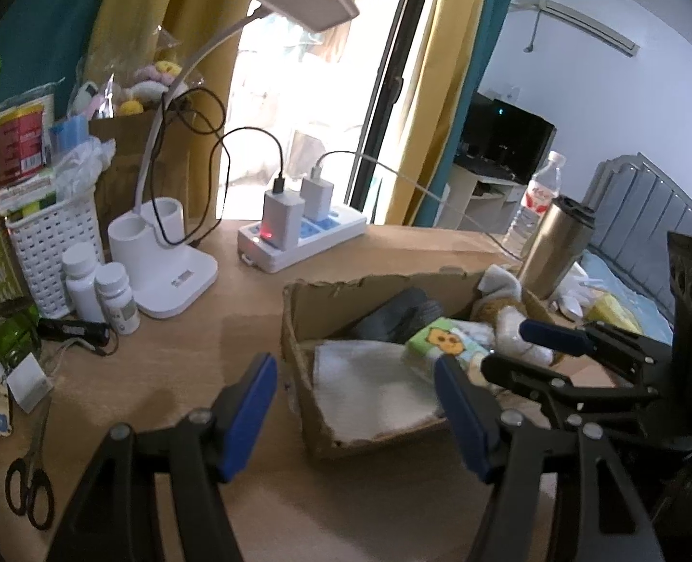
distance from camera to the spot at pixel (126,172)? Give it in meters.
Around 0.249 m.
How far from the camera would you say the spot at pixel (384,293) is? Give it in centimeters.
Around 26.0 cm.
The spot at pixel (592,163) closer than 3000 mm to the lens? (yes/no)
Yes.
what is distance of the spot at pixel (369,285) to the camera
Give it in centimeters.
Around 24.9 cm.
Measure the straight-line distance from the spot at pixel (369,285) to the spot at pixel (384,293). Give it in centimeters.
Around 1.9 cm.
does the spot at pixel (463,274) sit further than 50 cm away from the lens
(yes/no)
No.
